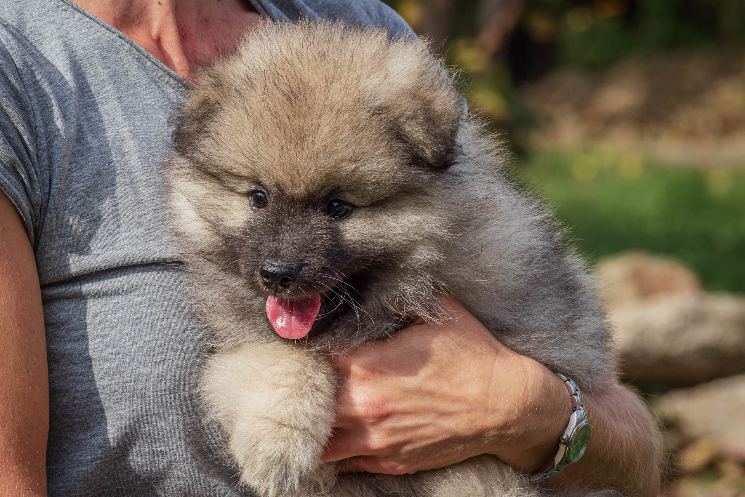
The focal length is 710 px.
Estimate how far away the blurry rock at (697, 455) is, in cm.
467.6
